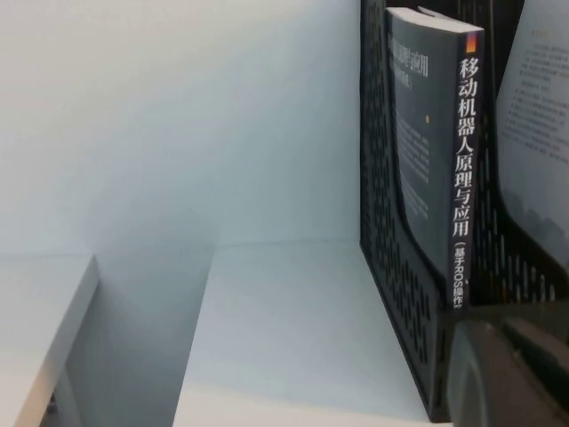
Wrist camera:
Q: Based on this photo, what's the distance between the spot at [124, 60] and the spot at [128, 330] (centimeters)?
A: ~32.5 cm
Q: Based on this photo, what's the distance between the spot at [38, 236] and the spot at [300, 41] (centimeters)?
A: ~36.4 cm
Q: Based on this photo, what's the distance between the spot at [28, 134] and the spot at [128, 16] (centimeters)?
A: ~16.6 cm
